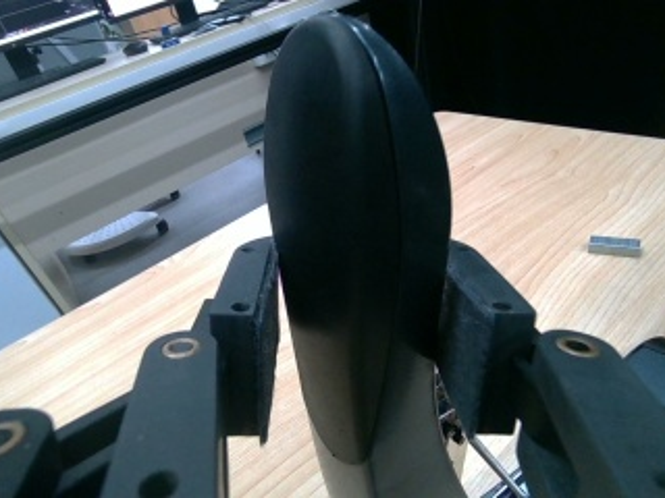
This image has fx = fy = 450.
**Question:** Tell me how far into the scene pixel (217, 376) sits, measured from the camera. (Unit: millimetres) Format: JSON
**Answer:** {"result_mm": 63}

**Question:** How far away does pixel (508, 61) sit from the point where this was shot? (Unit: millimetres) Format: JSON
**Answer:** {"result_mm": 1435}

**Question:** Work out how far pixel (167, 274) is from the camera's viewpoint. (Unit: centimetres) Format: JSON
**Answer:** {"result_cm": 52.3}

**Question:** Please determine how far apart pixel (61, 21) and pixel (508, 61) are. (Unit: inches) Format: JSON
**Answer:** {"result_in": 58.4}

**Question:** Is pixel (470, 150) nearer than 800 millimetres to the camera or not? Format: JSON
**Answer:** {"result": true}

